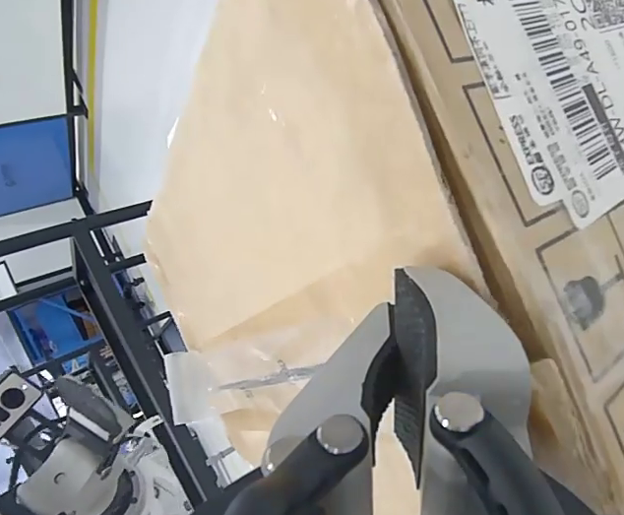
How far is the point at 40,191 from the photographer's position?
12.376 feet

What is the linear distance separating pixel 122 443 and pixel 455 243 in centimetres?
37.5

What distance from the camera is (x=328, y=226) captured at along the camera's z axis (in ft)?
0.447

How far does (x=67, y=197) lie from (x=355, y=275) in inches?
167.28

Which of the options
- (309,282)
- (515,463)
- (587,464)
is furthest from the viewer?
(309,282)

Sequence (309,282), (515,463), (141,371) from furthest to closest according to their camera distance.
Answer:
1. (141,371)
2. (309,282)
3. (515,463)

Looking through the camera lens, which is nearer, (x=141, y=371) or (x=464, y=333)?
(x=464, y=333)

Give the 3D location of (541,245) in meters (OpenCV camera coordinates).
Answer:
(0.050, -0.001, 0.098)

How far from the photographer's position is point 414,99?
9.4 centimetres

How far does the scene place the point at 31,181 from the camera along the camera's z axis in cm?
363.9

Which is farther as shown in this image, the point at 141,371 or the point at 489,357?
the point at 141,371

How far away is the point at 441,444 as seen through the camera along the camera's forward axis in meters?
0.074

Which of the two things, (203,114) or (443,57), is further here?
(203,114)

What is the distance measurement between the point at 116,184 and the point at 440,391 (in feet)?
11.481

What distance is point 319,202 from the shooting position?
13.6cm

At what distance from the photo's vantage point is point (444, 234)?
0.101m

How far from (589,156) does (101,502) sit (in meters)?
0.445

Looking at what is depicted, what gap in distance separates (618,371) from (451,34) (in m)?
0.086

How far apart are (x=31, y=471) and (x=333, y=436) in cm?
47.1

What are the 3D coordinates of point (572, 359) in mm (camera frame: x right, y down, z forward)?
(56, 24, 94)

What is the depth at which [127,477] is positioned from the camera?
0.441 metres

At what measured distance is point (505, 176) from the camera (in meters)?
0.099

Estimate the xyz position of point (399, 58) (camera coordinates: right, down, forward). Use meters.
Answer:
(0.016, -0.038, 0.094)
